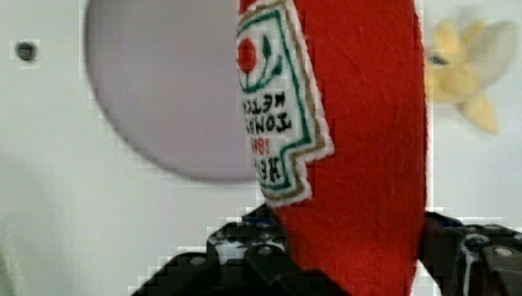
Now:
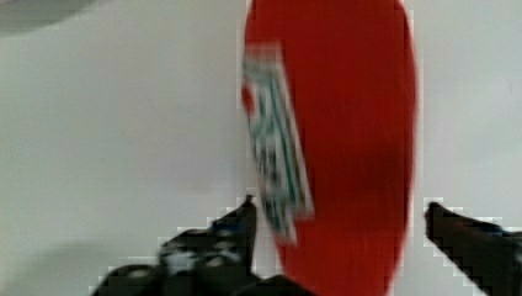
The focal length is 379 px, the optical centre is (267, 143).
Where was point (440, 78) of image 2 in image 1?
out of view
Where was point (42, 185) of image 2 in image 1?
out of view
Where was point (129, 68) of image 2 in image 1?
out of view
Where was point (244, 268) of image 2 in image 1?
on the gripper
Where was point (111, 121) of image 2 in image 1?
out of view
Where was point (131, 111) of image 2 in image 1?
out of view
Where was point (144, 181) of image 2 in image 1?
out of view
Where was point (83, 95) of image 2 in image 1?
out of view
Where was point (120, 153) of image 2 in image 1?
out of view
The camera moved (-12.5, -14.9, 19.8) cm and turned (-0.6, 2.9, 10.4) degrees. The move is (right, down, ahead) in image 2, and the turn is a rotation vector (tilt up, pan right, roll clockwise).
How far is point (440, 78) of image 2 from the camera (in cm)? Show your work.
Match in image 1: out of view, so can't triangulate
Depth by eye ≈ 18.1 cm
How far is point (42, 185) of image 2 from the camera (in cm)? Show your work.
Match in image 1: out of view, so can't triangulate
Depth by eye ≈ 17.2 cm
